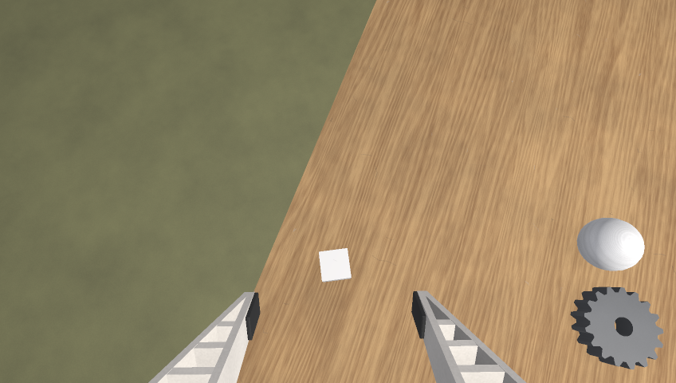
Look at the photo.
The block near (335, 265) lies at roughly 26 cm from the camera.
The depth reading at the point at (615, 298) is 26 cm.
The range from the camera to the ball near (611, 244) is 25 cm.
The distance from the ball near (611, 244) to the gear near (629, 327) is 7 cm.
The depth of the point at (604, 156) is 31 cm.
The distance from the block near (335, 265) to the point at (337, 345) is 6 cm.
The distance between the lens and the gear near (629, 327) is 25 cm.
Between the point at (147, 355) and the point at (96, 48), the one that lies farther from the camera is the point at (96, 48).
